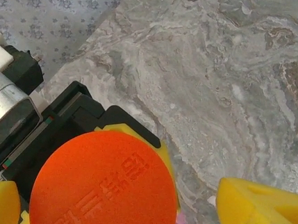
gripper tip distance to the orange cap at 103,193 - 0.6 centimeters
